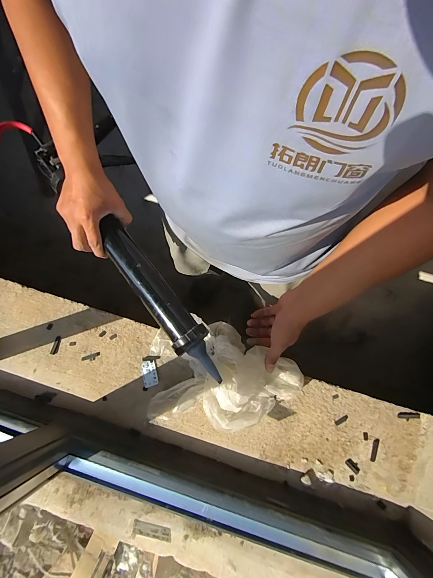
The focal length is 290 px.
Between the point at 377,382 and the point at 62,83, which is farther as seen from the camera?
the point at 377,382

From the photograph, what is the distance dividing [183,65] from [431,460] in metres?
0.69

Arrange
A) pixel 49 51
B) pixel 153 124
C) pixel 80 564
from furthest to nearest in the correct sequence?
pixel 80 564
pixel 49 51
pixel 153 124

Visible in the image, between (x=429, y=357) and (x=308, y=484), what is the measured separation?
3.760 ft

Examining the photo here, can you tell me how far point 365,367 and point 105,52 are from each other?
1662mm

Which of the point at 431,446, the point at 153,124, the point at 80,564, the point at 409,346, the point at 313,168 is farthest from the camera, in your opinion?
the point at 409,346

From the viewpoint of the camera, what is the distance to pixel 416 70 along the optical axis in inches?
5.36

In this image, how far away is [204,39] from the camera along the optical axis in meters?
0.16

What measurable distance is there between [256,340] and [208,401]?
0.15 m

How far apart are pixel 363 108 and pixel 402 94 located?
0.058 ft

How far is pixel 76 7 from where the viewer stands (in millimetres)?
186

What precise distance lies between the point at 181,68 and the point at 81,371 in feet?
1.84

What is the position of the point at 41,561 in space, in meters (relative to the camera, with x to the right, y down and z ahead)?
(-0.678, 1.054, 1.109)

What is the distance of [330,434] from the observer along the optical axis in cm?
56.3

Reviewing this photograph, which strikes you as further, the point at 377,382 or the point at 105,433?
the point at 377,382

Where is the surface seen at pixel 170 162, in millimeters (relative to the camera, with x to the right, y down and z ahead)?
(-43, -119, 269)

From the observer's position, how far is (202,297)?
1208 millimetres

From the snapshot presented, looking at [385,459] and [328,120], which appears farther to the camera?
[385,459]

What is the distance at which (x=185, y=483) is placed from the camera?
47.4cm

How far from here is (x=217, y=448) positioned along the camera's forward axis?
54.7cm

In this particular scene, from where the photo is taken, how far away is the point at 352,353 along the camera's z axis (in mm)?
1573

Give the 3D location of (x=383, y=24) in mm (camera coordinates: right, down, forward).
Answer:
(73, -116, 125)

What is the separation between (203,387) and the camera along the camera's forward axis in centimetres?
54.2
